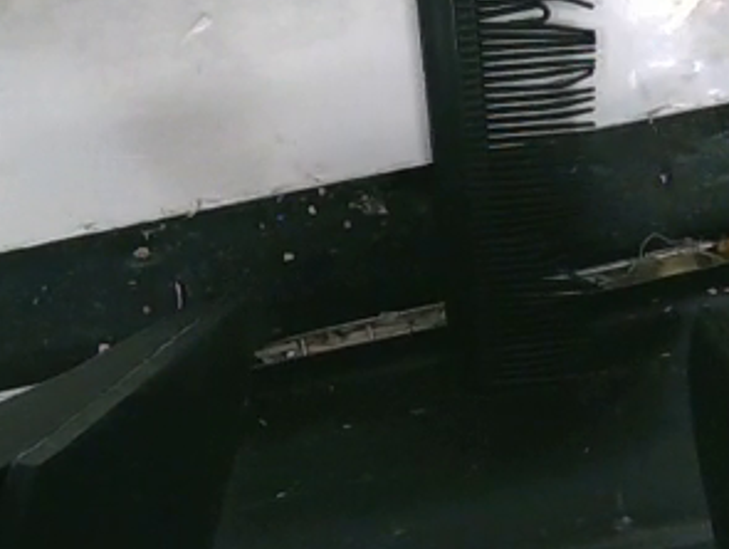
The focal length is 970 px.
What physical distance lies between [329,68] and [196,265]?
0.05 m

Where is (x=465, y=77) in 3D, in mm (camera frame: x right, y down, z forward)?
(14, -27, 132)

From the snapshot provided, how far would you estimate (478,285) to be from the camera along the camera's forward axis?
0.498 ft

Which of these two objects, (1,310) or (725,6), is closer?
(725,6)

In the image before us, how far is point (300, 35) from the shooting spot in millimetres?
132

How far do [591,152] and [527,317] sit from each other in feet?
0.10

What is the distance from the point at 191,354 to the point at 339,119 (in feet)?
0.12

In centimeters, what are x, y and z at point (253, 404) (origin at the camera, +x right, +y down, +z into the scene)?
(-1.7, 2.0, 16.0)

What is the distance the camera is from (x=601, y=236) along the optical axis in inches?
6.27

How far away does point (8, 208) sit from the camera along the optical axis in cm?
14.4

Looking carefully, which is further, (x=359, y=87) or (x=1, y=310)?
(x=1, y=310)

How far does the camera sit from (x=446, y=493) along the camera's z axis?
168 millimetres

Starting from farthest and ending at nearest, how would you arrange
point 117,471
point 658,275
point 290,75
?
point 658,275, point 290,75, point 117,471

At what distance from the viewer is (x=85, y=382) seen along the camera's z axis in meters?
0.11

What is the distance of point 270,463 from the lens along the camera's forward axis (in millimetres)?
165

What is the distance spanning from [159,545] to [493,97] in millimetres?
72

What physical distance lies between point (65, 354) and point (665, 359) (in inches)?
4.01

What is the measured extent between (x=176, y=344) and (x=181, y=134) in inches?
1.20

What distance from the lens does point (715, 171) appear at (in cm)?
15.7

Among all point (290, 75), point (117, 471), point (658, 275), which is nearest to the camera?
point (117, 471)

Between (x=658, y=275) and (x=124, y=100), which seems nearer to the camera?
(x=124, y=100)

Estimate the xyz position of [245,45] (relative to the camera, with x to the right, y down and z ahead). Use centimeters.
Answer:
(-1.6, -3.1, 13.3)

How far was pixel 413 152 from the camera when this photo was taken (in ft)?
0.46
